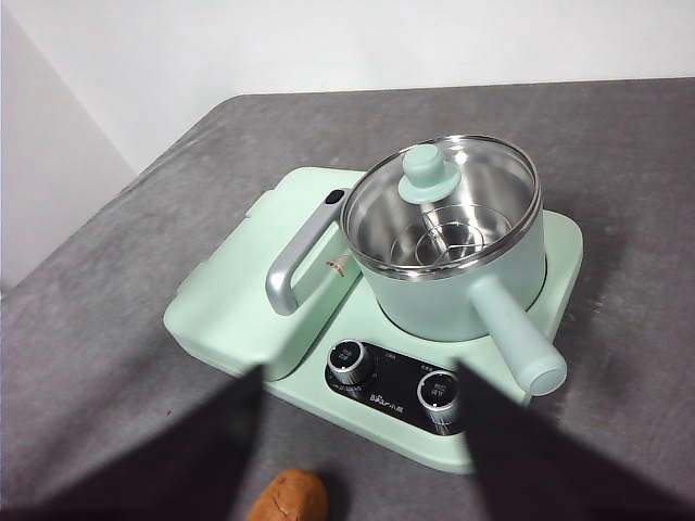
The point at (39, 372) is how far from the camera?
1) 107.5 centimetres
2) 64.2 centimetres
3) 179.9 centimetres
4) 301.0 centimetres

2

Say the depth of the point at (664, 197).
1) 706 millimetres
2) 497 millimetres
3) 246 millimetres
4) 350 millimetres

2

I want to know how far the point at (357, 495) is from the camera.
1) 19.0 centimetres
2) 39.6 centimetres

2

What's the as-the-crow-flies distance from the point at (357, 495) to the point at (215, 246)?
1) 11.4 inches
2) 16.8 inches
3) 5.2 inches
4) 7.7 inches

2

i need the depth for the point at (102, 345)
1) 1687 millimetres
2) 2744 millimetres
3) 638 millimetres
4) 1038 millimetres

3

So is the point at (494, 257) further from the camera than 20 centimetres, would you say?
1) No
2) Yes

2

